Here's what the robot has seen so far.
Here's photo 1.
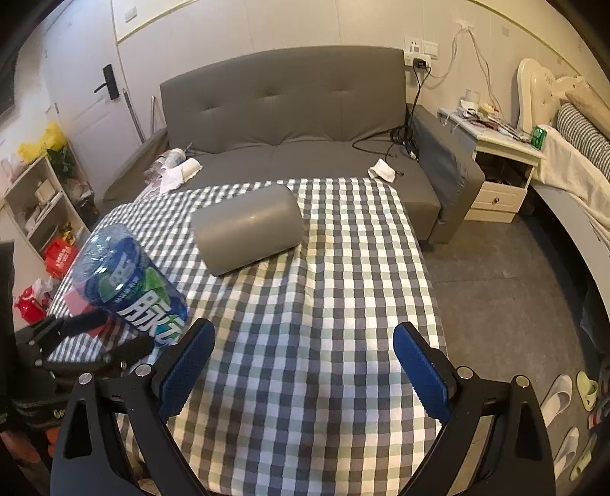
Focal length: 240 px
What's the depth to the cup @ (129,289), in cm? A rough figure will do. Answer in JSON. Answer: {"estimate_cm": 14}
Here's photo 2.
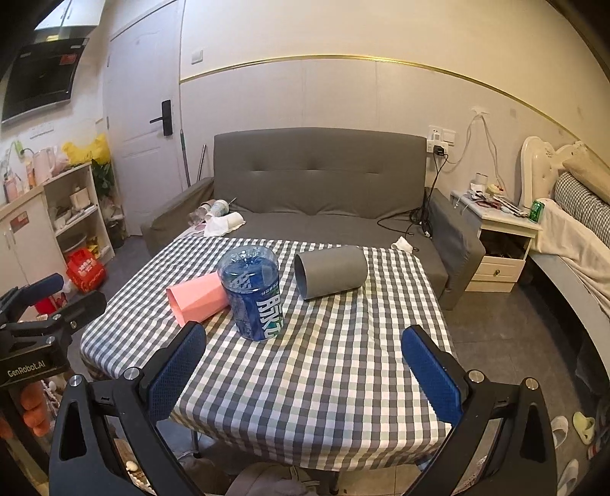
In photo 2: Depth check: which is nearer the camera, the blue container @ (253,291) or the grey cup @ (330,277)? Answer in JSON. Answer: {"estimate": "blue container"}
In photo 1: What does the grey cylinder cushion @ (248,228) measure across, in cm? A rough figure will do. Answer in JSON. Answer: {"estimate_cm": 7}
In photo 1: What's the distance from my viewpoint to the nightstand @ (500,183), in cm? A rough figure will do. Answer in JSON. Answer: {"estimate_cm": 81}
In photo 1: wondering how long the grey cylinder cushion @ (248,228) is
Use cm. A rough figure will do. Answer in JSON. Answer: {"estimate_cm": 10}
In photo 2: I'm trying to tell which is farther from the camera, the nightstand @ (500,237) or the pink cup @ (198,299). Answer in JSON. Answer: {"estimate": "nightstand"}
